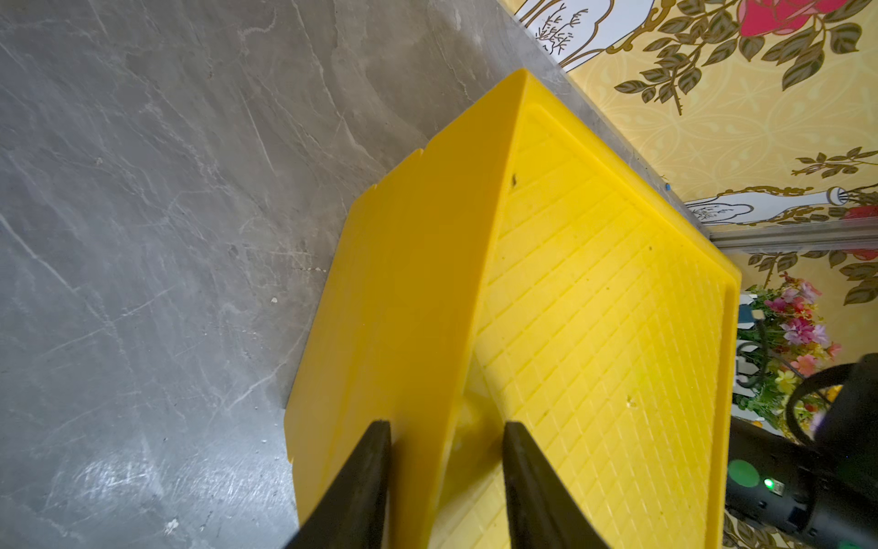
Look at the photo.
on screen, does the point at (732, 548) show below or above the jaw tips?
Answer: Below.
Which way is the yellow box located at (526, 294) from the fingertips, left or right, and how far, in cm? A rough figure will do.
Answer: 3 cm to the right.
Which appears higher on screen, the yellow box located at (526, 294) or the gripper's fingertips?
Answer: The yellow box located at (526, 294).
